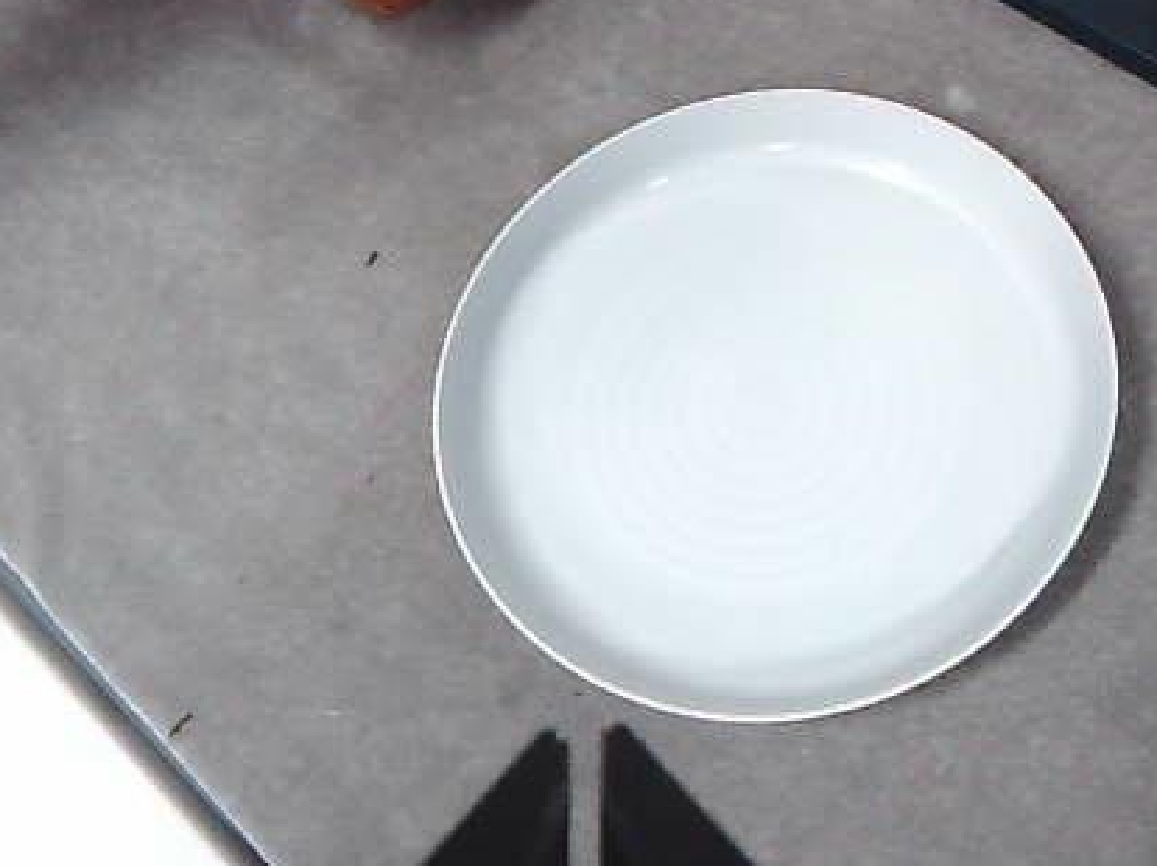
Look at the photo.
[request] Find the depth of the plate. Answer in millimetres. No need to be exact.
[reply] ~360 millimeters
[request] Width across the plate, please. Answer in millimetres. No need to be exact.
[reply] ~185 millimeters
